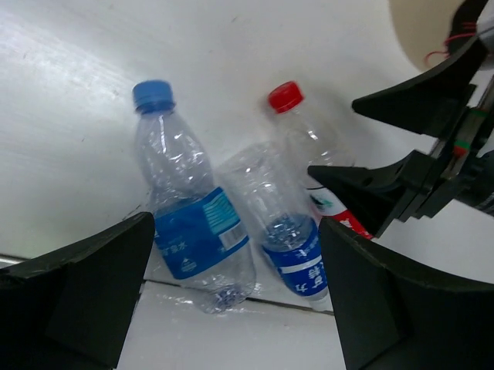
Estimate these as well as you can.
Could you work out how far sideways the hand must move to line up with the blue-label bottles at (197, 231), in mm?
39 left

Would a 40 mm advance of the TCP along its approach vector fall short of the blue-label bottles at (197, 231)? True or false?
True.

